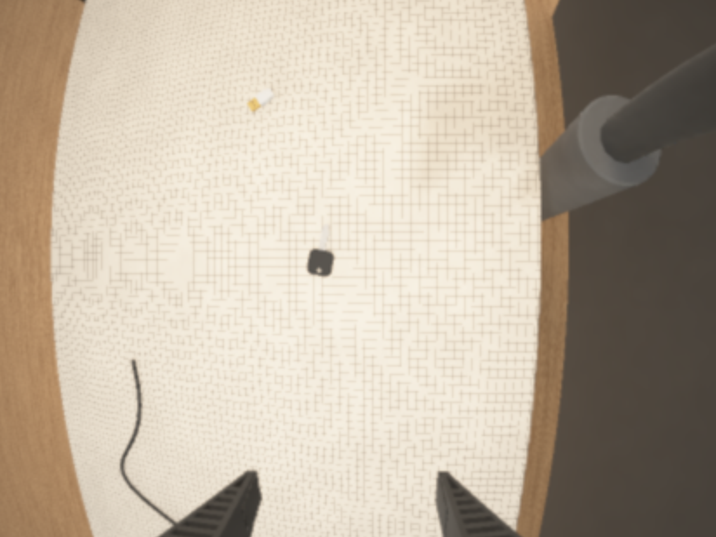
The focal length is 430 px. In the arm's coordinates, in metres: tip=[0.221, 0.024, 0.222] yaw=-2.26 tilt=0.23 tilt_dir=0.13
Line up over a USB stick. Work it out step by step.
USB stick: at (261, 99)
Spot straight below the gripper: (402, 357)
Offset right in the image: about -0.142 m
Offset up in the image: about 0.260 m
Image right, in the arm's axes = (cos(yaw), sin(yaw)) = (cos(-2.26), sin(-2.26)) = (-0.636, -0.772)
Image up, in the arm's axes = (-sin(yaw), cos(yaw)) = (0.772, -0.636)
Move = offset right * image right + offset up * image up = -0.142 * (-0.636, -0.772) + 0.260 * (0.772, -0.636) = (0.291, -0.056) m
Goal = tip + move = (0.221, 0.024) + (0.291, -0.056) = (0.512, -0.032) m
Distance to move = sqrt(0.291^2 + (-0.056)^2) = 0.296 m
Lined up before the move (within 0.02 m)? 0.296 >= 0.02, so no
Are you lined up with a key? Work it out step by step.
Key: at (320, 256)
Spot straight below the gripper: (402, 357)
Offset right in the image: about -0.079 m
Offset up in the image: about 0.097 m
Image right, in the arm's axes = (cos(yaw), sin(yaw)) = (cos(-2.26), sin(-2.26)) = (-0.636, -0.772)
Image up, in the arm's axes = (-sin(yaw), cos(yaw)) = (0.772, -0.636)
Move = offset right * image right + offset up * image up = -0.079 * (-0.636, -0.772) + 0.097 * (0.772, -0.636) = (0.125, -0.001) m
Goal = tip + move = (0.221, 0.024) + (0.125, -0.001) = (0.346, 0.023) m
Distance to move = sqrt(0.125^2 + (-0.001)^2) = 0.125 m
Lined up (within 0.02 m)? 0.125 >= 0.02, so no
